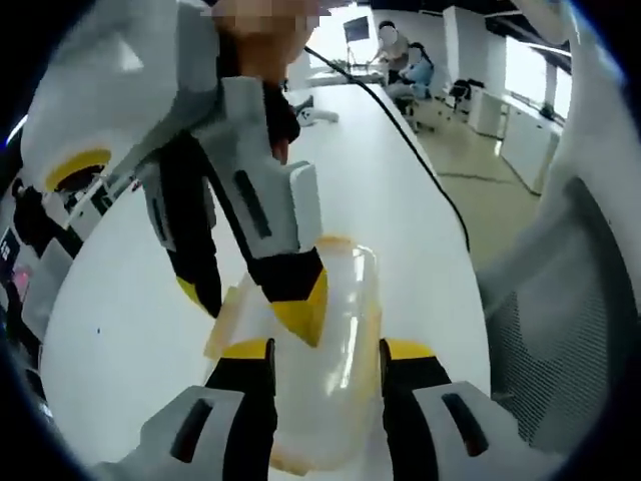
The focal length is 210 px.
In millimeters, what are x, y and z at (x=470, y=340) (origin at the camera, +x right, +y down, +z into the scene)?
(150, 103, 165)

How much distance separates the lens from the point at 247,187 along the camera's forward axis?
69 mm

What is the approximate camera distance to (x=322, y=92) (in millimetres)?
1094

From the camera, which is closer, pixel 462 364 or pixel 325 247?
pixel 462 364

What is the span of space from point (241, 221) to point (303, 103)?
0.733m

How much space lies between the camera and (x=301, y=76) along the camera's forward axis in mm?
3856

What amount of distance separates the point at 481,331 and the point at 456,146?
8.976 ft

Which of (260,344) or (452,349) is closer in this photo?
(260,344)

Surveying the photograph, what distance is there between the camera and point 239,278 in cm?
25.4

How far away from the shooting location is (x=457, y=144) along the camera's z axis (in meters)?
2.143

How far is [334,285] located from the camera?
0.767 ft

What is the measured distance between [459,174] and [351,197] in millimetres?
1938

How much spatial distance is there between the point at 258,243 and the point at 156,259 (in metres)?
0.358

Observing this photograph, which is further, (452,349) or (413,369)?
(452,349)

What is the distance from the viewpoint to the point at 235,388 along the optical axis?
5.7 cm

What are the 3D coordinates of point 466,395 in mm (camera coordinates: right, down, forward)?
(46, 50, 44)

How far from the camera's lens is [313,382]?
165mm
